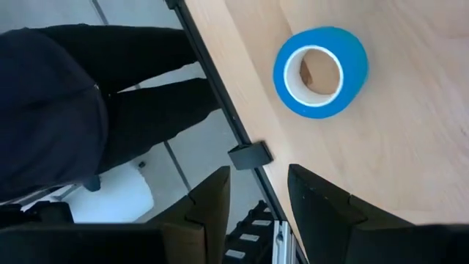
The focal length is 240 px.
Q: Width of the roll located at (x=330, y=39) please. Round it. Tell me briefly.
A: Somewhere near 0.06 m.
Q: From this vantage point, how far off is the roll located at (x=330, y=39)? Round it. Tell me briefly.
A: It's roughly 0.14 m from the lens.
